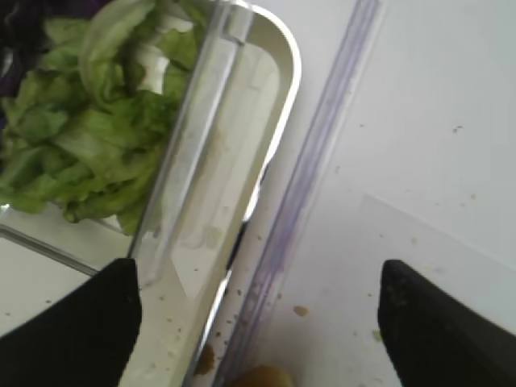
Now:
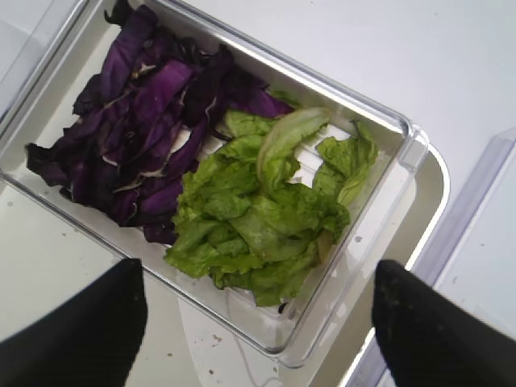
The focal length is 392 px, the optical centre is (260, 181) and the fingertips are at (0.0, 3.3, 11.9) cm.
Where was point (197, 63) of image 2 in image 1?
out of view
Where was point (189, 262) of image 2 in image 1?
[25, 198]
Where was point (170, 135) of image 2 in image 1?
out of view
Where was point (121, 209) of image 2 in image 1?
out of view
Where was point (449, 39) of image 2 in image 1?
out of view
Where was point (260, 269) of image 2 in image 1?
[106, 192]
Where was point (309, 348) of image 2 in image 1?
[156, 264]
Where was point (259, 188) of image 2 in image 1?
[88, 101]
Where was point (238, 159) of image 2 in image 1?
[59, 71]
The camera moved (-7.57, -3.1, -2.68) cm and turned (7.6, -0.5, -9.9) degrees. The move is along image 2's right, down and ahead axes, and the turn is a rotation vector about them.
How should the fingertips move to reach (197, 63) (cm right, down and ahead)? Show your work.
In image 1: out of view, so can't triangulate
Depth by eye ≈ 24.4 cm
Right of the camera = (x − centre x) × depth ÷ focal length = (197 − 260) × 24.4 ÷ 392 = -3.9 cm
Down from the camera = (y − centre y) × depth ÷ focal length = (63 − 181) × 24.4 ÷ 392 = -7.3 cm
From the fingertips = (right, down, depth) − fingertips = (-3.9, -7.3, 24.4) − (0.0, 3.3, 11.9) = (-3.9, -10.6, 12.5) cm
Would the fingertips close on that exact spot? no
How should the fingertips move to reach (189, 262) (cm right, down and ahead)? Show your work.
In image 1: (25, 198)
Lens distortion: small
Without the rotation = (25, 198) rotated by (-7.6, 0.5, 9.9) degrees = (24, 209)
Parallax in x = 24 − 189 = -165 px
Pixels from centre = 24 − 260 = -236 px
Depth = (focal length × move right − pixels from centre × move ahead) ÷ parallax = (392 × (-7.57) − (-236) × (-2.68)) ÷ (-165) = (-2967.44 − 632.48) ÷ (-165) = -3599.92 ÷ (-165) = 21.8 cm
Right of the camera = (x − centre x) × depth ÷ focal length = (189 − 260) × 21.8 ÷ 392 = -3.9 cm
Down from the camera = (y − centre y) × depth ÷ focal length = (262 − 181) × 21.8 ÷ 392 = 4.5 cm
From the fingertips = (right, down, depth) − fingertips = (-3.9, 4.5, 21.8) − (0.0, 3.3, 11.9) = (-3.9, 1.2, 9.9) cm
Would the fingertips close on that exact spot? no
